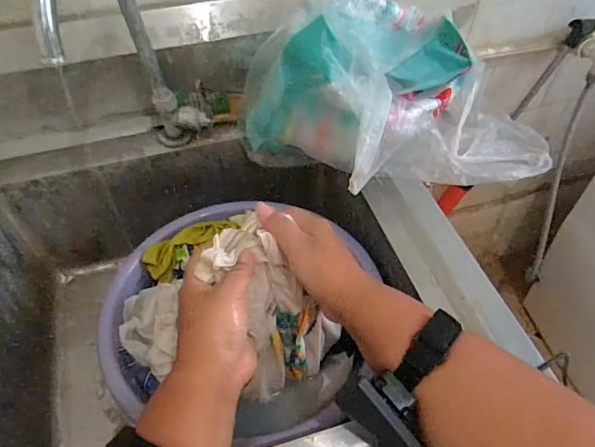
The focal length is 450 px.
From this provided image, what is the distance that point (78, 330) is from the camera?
2.156ft

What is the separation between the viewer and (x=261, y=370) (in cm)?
44.5

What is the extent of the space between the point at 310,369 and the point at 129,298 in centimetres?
24.3

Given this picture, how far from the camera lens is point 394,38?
537 millimetres

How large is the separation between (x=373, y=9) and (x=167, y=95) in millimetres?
258

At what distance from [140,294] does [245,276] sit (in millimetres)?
242

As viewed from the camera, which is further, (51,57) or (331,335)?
(331,335)

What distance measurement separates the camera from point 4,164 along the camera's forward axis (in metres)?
0.577

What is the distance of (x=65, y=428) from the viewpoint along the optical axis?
0.539 metres

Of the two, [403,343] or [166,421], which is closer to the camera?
[166,421]

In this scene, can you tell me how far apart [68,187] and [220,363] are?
0.397m

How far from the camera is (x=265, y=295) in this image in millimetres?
405

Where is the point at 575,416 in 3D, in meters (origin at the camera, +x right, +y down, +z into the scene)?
(0.196, 0.136, 0.306)

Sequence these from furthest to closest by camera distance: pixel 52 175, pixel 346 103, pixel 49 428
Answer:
1. pixel 52 175
2. pixel 49 428
3. pixel 346 103

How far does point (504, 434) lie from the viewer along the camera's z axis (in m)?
0.301

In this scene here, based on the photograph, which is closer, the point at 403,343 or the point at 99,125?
the point at 403,343

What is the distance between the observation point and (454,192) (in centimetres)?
96.8

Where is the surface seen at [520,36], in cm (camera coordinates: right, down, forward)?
(37.0, -30.6, 78.9)

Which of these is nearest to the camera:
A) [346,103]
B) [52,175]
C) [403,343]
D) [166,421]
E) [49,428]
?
[166,421]

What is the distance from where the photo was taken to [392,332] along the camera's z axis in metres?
0.347

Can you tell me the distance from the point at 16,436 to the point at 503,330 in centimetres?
51.8

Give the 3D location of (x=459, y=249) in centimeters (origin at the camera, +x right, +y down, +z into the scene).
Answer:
(17.4, 3.0, 48.2)

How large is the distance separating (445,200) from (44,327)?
789 millimetres
